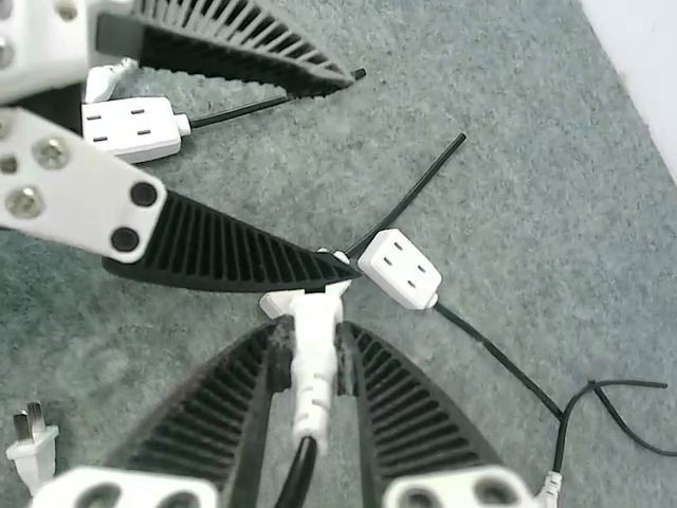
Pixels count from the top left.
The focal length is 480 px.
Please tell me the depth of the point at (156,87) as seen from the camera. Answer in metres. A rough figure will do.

0.28 m

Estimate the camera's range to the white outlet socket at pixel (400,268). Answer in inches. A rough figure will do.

11 in

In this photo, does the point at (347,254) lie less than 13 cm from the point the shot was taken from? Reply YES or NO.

NO

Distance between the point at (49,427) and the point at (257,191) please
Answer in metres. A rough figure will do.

0.16 m

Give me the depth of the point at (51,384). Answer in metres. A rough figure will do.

0.23 m

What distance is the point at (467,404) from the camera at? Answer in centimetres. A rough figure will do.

31 cm

